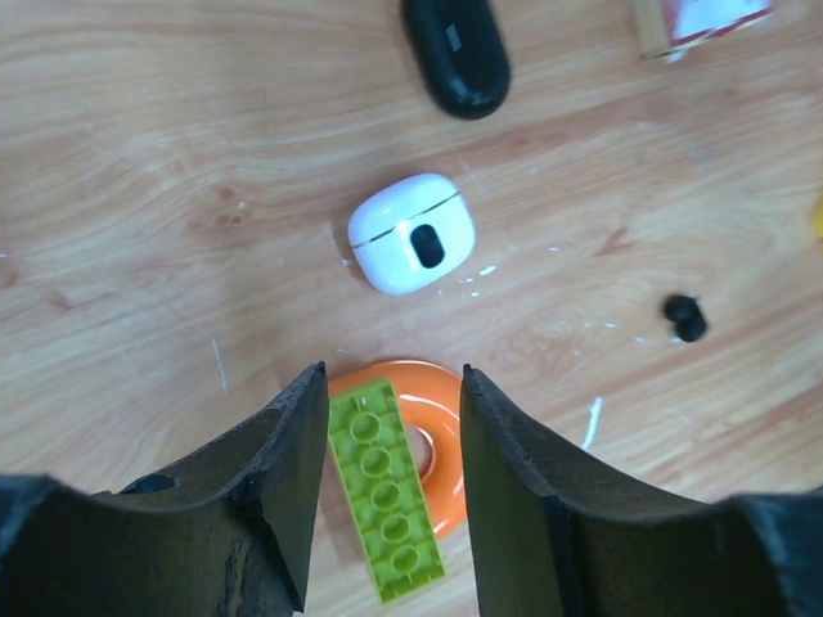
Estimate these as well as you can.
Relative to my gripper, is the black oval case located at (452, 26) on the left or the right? right
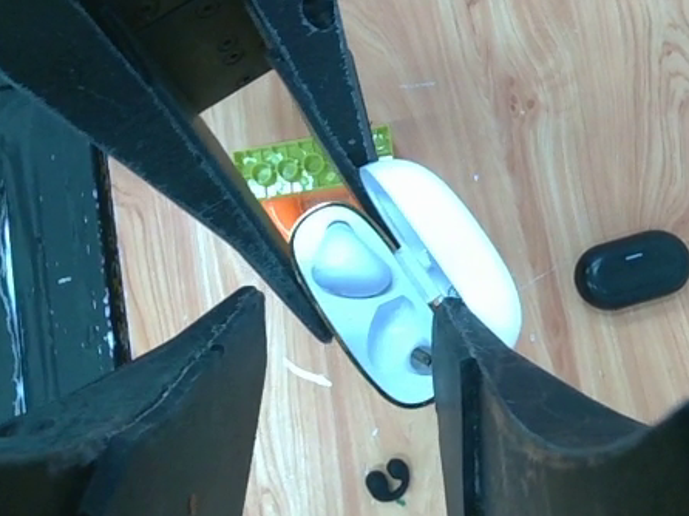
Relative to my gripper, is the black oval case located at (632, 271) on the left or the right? right
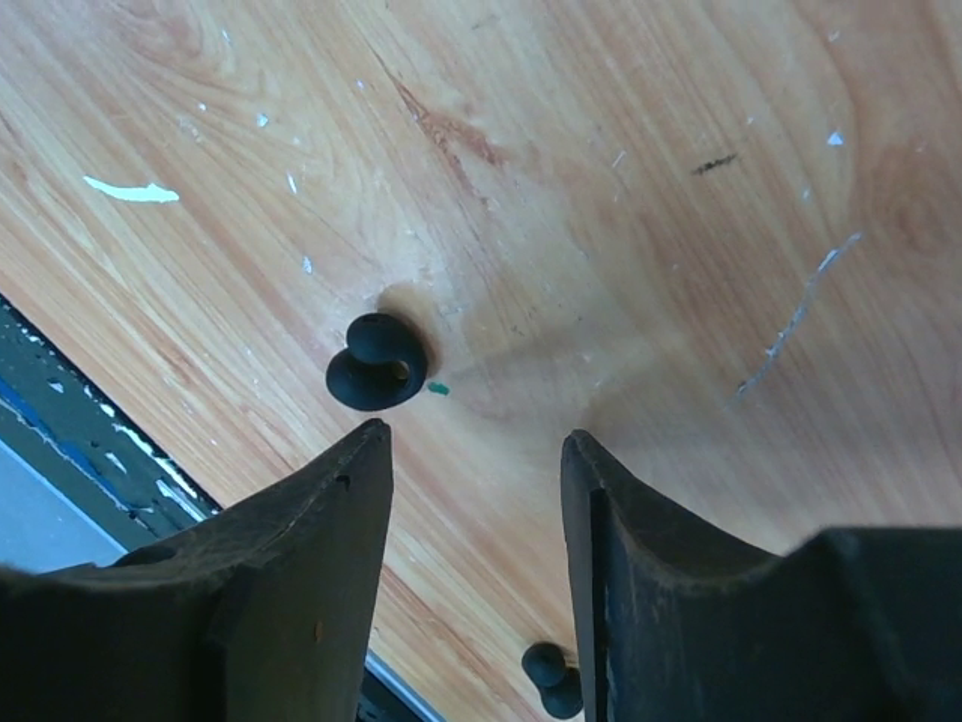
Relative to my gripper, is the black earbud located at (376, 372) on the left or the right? left
